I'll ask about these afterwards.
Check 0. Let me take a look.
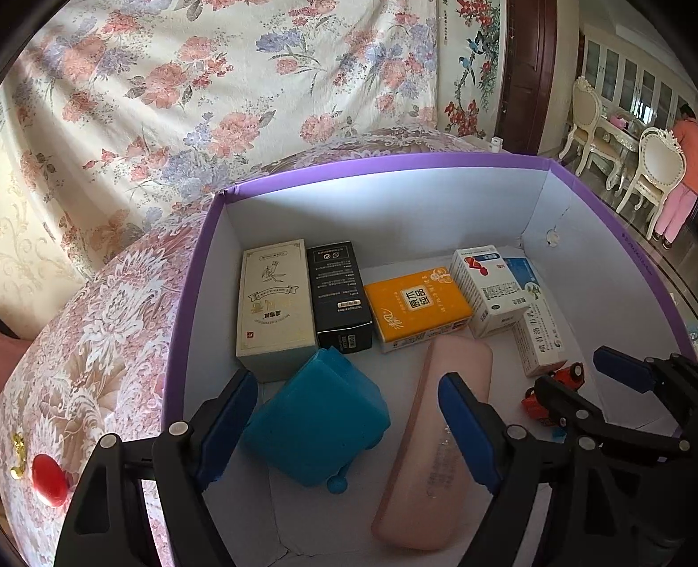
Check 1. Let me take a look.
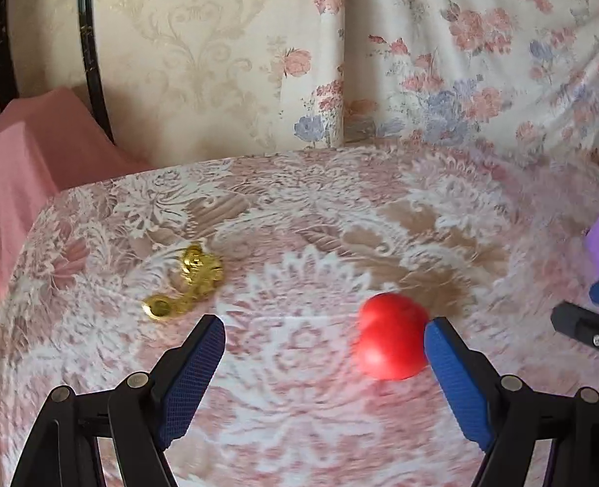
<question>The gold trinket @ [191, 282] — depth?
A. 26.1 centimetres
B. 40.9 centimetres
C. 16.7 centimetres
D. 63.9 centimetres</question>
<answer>A</answer>
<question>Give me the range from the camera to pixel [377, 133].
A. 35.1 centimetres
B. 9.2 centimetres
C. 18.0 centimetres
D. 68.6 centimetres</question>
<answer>D</answer>
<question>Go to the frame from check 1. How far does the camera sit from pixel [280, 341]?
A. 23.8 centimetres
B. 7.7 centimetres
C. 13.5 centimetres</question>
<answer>A</answer>
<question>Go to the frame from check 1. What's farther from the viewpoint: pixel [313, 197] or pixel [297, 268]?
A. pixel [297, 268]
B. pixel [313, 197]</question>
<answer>B</answer>
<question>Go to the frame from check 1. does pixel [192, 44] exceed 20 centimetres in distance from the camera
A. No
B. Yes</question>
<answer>B</answer>
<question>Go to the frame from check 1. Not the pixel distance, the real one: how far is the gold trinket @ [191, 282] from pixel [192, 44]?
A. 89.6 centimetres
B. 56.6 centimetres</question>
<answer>B</answer>
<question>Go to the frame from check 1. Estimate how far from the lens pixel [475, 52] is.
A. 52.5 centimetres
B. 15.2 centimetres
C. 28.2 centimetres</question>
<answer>A</answer>
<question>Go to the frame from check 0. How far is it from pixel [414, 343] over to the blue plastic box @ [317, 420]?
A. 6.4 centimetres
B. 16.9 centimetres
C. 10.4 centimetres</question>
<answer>C</answer>
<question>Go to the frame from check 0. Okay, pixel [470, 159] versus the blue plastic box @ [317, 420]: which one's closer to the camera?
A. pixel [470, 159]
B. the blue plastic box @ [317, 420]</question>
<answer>B</answer>
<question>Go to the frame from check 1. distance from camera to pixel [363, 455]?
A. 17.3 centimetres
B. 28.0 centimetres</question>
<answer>A</answer>
